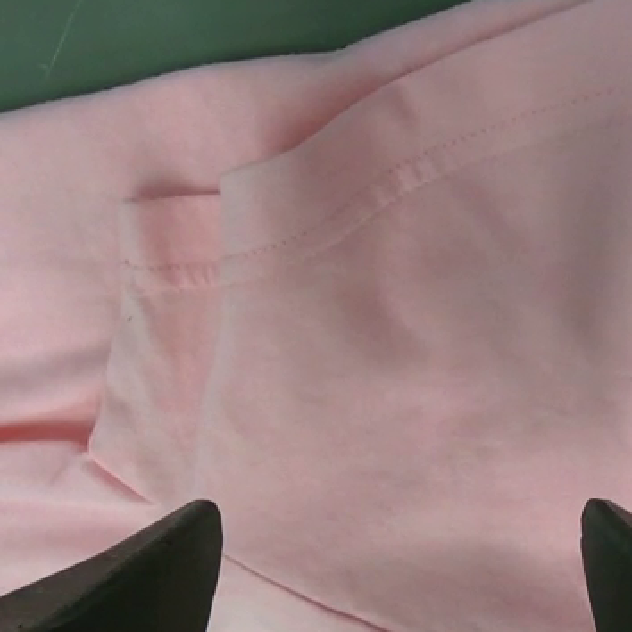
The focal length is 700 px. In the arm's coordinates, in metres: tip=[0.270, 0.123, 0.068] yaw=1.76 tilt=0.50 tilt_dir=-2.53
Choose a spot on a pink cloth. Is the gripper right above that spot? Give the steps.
Pink cloth: at (404, 295)
Spot straight below the gripper: (441, 421)
Error right in the image ≈ -0.010 m
Error up in the image ≈ 0.035 m
Image right, in the arm's axes = (cos(yaw), sin(yaw)) = (cos(1.76), sin(1.76)) = (-0.188, 0.982)
Image up, in the arm's axes = (-sin(yaw), cos(yaw)) = (-0.982, -0.188)
Move = error right × image right + error up × image up = -0.010 × (-0.188, 0.982) + 0.035 × (-0.982, -0.188) = (-0.032, -0.016) m
New position = tip + move = (0.270, 0.123) + (-0.032, -0.016) = (0.238, 0.107) m
Length of the move = √((-0.032)² + (-0.016)²) = 0.036 m
Lined up (within 0.02 m)? 0.036 ≥ 0.02, so no
